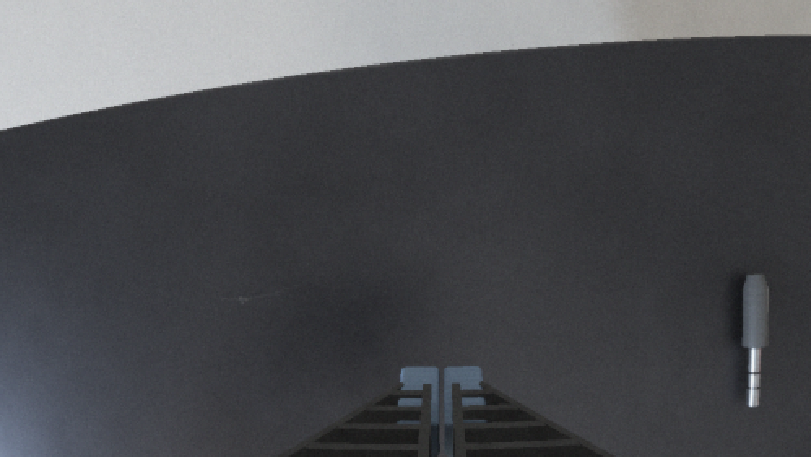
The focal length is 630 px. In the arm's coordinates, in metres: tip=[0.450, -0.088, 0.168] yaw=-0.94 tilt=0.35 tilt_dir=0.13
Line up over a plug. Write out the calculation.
Plug: at (754, 330)
Where the gripper would land: (400, 335)
Gap right in the image ≈ 0.163 m
Gap up in the image ≈ -0.007 m
Image right, in the arm's axes = (cos(yaw), sin(yaw)) = (cos(-0.94), sin(-0.94)) = (0.590, -0.808)
Image up, in the arm's axes = (-sin(yaw), cos(yaw)) = (0.808, 0.590)
Move = gap right × image right + gap up × image up = 0.163 × (0.590, -0.808) + (-0.007) × (0.808, 0.590) = (0.091, -0.136) m
Goal = tip + move = (0.450, -0.088) + (0.091, -0.136) = (0.541, -0.224) m
Length of the move = √(0.091² + (-0.136)²) = 0.164 m
Lined up before the move (within 0.02 m)? 0.164 ≥ 0.02, so no
